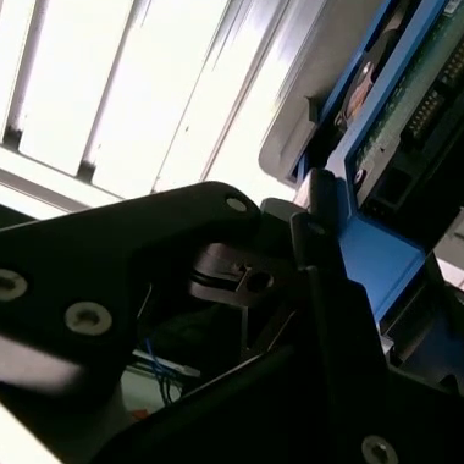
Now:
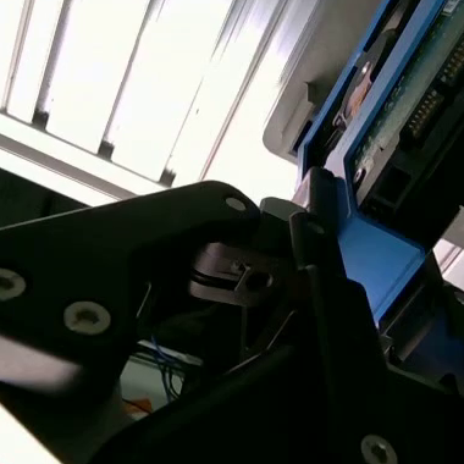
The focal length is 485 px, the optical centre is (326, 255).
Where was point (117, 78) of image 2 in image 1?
[97, 92]
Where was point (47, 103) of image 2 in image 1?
[20, 120]
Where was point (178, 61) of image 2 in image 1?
[165, 73]
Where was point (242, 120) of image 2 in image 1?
[237, 138]
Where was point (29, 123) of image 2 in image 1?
[0, 143]
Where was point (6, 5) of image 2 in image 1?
out of view
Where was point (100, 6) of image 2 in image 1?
[76, 12]
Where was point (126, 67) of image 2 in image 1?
[107, 80]
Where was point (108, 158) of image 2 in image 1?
[88, 180]
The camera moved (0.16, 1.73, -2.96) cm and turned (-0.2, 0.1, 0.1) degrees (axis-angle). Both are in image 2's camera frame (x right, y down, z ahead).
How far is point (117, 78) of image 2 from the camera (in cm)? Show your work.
Same point in image 1: (97, 92)
Lens distortion: small
Corrected for the turn = (97, 92) rotated by (0.2, -0.1, -0.1) degrees = (95, 90)
Shift in x = 95 - 117 = -22 px
Pixels from centre = 95 - 326 = -231 px
Depth = (focal length * move right - pixels from centre * move ahead) / shift = (485 * 0.16 - (-231) * (-2.96)) / (-22) = (77.6 - 683.76) / (-22) = -606.16 / (-22) = 27.6 cm
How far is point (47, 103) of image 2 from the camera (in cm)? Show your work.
Same point in image 1: (20, 120)
Lens distortion: small
Corrected for the turn = (20, 120) rotated by (0.2, -0.1, -0.1) degrees = (18, 119)
Shift in x = 18 - 47 = -29 px
Pixels from centre = 18 - 326 = -308 px
Depth = (focal length * move right - pixels from centre * move ahead) / shift = (485 * 0.16 - (-308) * (-2.96)) / (-29) = (77.6 - 911.68) / (-29) = -834.08 / (-29) = 28.8 cm
